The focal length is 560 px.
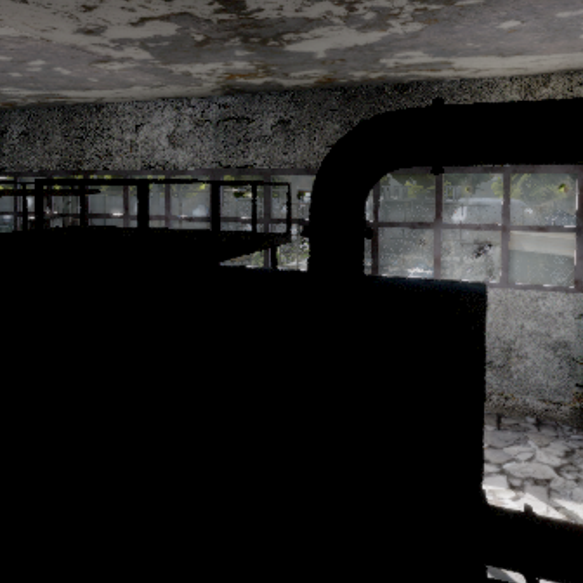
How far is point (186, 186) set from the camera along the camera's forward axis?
5272 cm

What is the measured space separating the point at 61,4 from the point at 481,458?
6543 mm

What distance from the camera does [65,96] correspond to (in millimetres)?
12887

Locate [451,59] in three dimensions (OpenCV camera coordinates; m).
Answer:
(2.81, -4.14, 9.52)

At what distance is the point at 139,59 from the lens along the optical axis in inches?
360

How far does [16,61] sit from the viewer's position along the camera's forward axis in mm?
9148

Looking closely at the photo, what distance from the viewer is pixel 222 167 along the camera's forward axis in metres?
13.3

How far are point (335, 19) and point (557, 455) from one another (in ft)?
26.7

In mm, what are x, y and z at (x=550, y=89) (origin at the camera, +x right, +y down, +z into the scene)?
(5045, -4033, 10806)

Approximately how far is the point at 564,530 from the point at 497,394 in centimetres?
622

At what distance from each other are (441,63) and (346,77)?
6.52ft

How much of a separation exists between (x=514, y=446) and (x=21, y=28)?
1063 centimetres

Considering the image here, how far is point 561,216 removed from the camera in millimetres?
40851

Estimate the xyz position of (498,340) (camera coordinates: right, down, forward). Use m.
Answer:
(4.21, 0.88, 12.05)

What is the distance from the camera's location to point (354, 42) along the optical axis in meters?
8.24

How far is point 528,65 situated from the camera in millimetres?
10032

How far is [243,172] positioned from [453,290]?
8.86 m

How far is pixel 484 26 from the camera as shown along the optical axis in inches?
296
